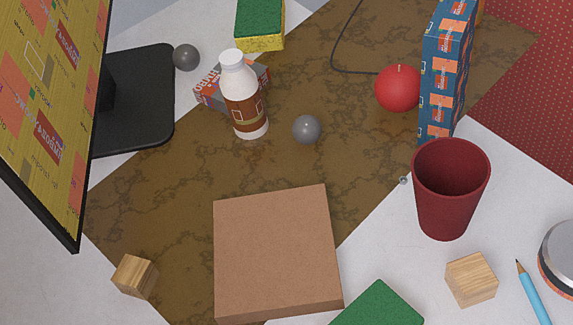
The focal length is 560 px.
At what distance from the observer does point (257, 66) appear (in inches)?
31.83

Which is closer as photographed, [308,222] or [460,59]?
[460,59]

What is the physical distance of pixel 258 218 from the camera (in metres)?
0.646

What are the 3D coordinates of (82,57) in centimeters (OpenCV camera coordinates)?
(-26.1, -13.4, 71.2)

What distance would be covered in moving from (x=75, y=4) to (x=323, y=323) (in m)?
0.506

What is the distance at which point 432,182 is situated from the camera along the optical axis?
0.628 metres

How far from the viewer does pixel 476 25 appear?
0.832 metres

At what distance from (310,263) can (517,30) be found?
0.483m

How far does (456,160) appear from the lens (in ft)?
1.967

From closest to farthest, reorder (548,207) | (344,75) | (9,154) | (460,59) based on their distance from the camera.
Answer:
(9,154) < (460,59) < (548,207) < (344,75)

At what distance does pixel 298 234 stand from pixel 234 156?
0.562ft

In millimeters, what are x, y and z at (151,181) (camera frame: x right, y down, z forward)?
(-180, 25, 741)

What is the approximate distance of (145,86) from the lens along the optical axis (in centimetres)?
84.4

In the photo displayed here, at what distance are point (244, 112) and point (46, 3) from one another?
10.32 inches

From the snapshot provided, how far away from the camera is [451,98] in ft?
2.047

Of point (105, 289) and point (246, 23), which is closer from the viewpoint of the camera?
point (105, 289)

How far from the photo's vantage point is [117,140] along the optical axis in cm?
78.3

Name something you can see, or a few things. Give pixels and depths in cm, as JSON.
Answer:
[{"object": "monitor", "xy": [65, 103], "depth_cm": 63.4}, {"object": "ball", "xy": [306, 130], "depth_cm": 70.9}, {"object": "box", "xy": [274, 257], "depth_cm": 61.2}]
